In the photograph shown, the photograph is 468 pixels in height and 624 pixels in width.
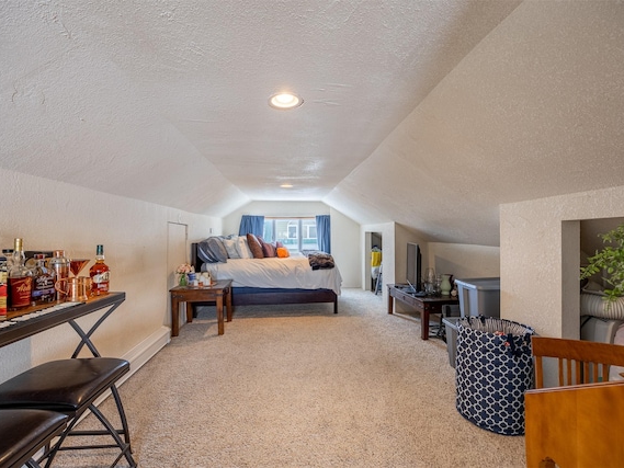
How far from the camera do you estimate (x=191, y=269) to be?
3995 mm

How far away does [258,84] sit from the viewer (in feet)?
5.07

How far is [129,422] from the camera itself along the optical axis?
6.39ft

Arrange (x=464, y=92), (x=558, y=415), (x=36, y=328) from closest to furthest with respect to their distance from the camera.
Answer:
1. (x=558, y=415)
2. (x=36, y=328)
3. (x=464, y=92)

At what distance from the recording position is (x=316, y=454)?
1.68 m

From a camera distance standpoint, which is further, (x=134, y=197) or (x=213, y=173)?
(x=213, y=173)

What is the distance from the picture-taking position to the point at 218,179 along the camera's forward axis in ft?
12.6

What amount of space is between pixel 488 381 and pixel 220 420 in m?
1.75

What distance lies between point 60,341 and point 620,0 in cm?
301

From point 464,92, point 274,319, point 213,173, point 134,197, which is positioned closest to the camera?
point 464,92

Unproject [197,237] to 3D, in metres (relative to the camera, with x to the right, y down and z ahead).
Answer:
(-1.93, 0.05, 5.04)

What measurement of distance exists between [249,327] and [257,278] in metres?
0.82

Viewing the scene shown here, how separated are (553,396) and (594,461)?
0.19 m

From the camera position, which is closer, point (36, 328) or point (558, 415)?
point (558, 415)

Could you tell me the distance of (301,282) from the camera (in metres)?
4.70

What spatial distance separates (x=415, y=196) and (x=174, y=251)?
3.12m

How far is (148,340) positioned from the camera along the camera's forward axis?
120 inches

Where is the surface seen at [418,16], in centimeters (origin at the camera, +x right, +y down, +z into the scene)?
(38, -77, 106)

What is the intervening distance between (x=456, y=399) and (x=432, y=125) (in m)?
1.90

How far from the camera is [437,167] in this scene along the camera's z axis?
2394 millimetres

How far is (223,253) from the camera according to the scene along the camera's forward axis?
15.5 feet

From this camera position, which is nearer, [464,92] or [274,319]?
[464,92]

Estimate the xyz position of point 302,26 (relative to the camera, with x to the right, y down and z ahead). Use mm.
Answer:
(-37, -771, 1110)
